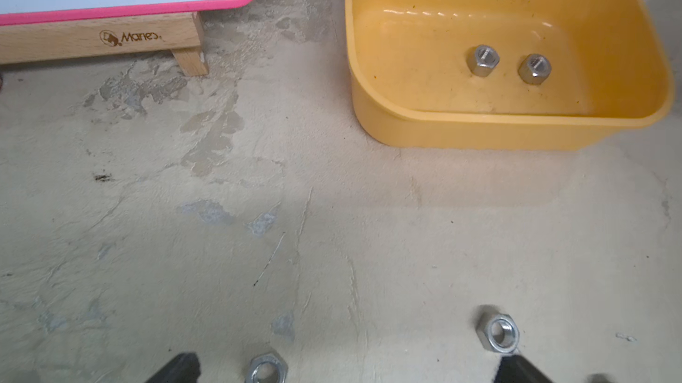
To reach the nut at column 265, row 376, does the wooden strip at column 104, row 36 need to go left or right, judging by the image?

Right

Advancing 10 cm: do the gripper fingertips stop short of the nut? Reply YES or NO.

NO

